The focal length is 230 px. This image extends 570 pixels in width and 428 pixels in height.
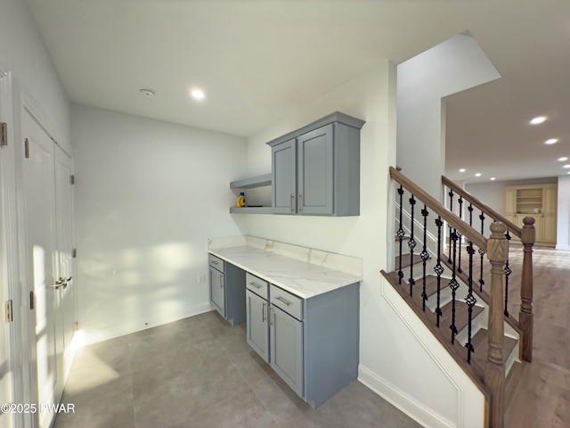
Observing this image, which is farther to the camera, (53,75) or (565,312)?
(565,312)

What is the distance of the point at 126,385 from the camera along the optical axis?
6.66 ft

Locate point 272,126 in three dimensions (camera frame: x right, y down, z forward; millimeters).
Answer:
(-163, -1192, 3164)

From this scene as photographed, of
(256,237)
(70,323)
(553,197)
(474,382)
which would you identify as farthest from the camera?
(553,197)

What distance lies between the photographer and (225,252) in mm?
3178

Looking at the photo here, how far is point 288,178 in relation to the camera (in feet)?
7.59

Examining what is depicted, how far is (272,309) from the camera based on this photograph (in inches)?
80.1

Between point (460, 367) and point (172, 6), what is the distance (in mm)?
2810

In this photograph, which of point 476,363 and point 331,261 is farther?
point 331,261

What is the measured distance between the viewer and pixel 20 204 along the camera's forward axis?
1221mm

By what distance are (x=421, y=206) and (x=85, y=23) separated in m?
3.52

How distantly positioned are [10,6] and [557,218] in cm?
1280

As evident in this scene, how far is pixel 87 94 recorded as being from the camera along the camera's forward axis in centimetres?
237

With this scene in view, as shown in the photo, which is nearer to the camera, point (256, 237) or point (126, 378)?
point (126, 378)

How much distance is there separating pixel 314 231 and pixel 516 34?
2.10m

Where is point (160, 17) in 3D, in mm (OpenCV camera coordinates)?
(-764, -1208, 1433)

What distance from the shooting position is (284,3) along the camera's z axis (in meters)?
1.33

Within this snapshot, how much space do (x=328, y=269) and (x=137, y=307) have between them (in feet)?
8.00

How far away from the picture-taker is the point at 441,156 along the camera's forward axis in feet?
8.73

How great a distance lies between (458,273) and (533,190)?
9813 millimetres

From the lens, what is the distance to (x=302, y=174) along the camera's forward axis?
2160mm

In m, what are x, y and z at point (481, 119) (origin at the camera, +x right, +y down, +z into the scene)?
(2.56, -1.24, 3.04)

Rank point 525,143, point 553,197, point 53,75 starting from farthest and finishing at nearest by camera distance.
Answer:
1. point 553,197
2. point 525,143
3. point 53,75
